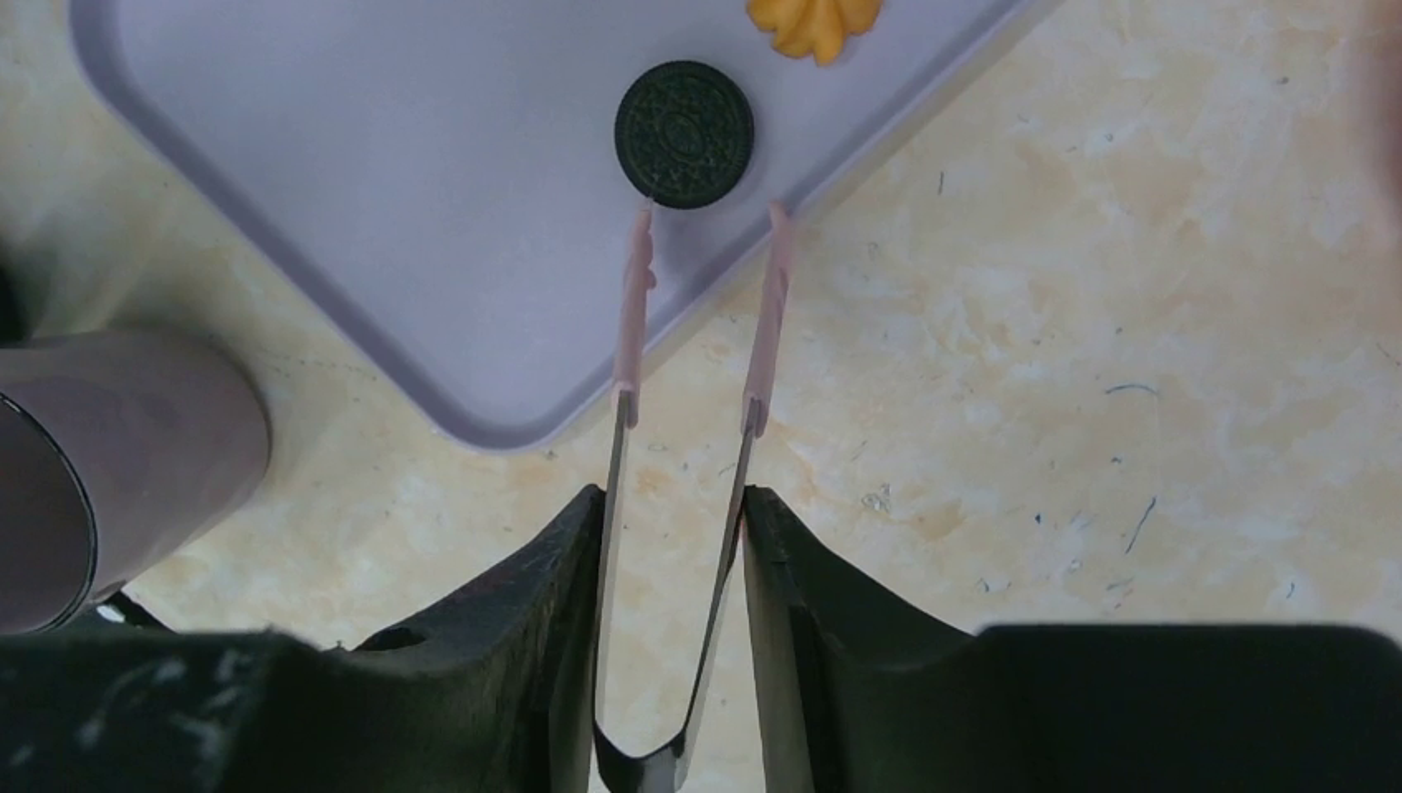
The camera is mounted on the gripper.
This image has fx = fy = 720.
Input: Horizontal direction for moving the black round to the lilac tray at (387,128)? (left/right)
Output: Left.
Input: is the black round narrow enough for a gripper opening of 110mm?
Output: Yes.
